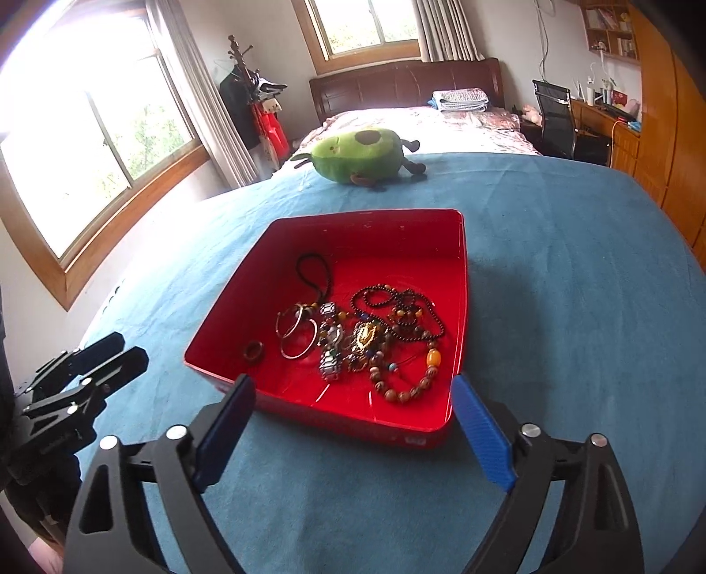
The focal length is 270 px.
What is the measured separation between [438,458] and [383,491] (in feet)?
0.17

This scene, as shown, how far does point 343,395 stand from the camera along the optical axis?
0.24 meters

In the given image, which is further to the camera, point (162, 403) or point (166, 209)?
point (166, 209)

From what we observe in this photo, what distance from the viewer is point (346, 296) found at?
1.054ft

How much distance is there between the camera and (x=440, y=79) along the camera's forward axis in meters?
1.73

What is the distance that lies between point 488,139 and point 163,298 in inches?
71.98

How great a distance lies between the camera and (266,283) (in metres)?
0.35

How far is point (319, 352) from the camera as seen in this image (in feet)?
0.91

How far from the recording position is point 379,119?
5.937 feet

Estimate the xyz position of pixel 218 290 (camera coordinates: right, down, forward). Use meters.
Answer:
(-0.215, -0.017, 0.397)

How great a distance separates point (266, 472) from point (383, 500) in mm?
109

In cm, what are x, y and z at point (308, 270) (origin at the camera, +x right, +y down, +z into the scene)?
(-6.1, -4.1, 37.0)

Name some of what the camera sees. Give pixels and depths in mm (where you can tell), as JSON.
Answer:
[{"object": "brown ring", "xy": [253, 350]}, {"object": "wooden bead bracelet", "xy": [410, 379]}, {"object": "open red box", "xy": [365, 214], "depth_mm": 310}, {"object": "gold pendant", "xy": [367, 335], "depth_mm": 257}, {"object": "green avocado plush", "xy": [357, 155], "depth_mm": 447}]

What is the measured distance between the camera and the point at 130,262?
114.7cm

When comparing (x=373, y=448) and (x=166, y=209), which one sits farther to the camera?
(x=166, y=209)

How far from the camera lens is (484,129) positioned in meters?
1.47

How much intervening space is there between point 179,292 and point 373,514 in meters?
0.47

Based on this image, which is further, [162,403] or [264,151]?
[264,151]
